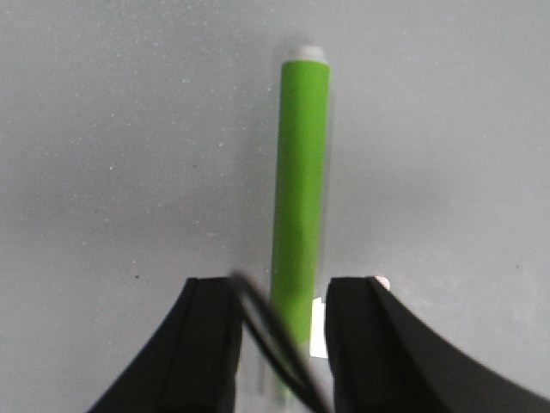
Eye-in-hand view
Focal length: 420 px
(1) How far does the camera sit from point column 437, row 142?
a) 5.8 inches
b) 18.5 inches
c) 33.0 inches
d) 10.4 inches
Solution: a)
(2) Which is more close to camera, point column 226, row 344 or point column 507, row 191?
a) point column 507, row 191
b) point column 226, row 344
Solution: b)
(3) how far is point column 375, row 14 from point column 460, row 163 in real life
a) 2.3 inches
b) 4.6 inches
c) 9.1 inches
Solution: a)
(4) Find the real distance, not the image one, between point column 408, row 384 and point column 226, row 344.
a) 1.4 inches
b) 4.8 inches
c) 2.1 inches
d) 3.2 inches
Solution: a)
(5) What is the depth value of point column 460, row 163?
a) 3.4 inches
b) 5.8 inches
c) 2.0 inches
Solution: b)
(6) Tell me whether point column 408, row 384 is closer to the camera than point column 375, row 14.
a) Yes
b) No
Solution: a)
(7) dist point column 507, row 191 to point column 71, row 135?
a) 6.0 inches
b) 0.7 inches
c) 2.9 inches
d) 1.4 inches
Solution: a)
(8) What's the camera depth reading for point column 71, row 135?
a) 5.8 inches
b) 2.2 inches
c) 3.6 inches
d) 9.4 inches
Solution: a)
